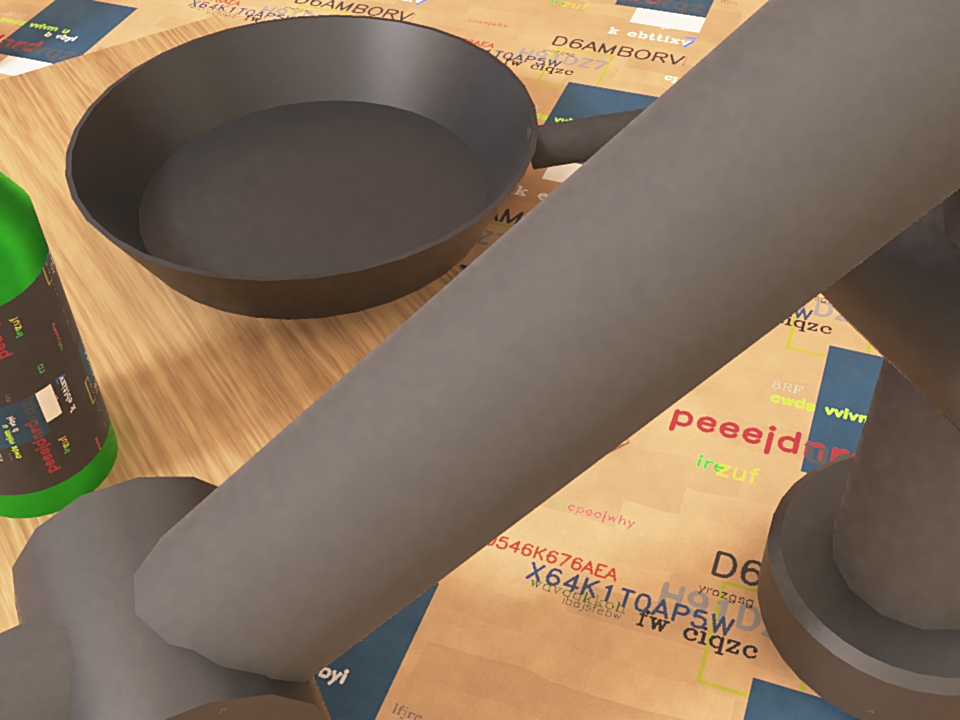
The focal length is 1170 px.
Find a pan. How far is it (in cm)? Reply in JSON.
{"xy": [312, 161], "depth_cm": 65.2}
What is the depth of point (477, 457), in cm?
28.6
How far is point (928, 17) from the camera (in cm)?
23.5
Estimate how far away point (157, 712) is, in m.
0.310
